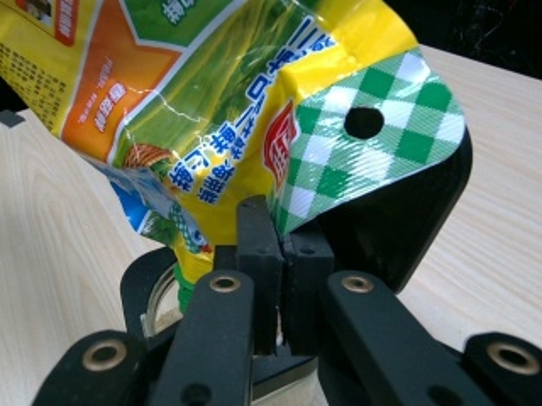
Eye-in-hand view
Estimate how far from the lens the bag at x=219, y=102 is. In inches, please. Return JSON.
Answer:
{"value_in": 4.2}
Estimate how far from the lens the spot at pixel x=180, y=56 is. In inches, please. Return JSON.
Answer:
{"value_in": 4.8}
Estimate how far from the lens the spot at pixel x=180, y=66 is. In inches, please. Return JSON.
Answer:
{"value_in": 4.9}
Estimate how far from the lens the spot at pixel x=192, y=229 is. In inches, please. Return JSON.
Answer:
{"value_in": 5.4}
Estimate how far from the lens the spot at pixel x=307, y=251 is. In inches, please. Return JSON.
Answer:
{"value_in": 3.2}
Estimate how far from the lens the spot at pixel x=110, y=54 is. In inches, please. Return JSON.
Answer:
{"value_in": 4.9}
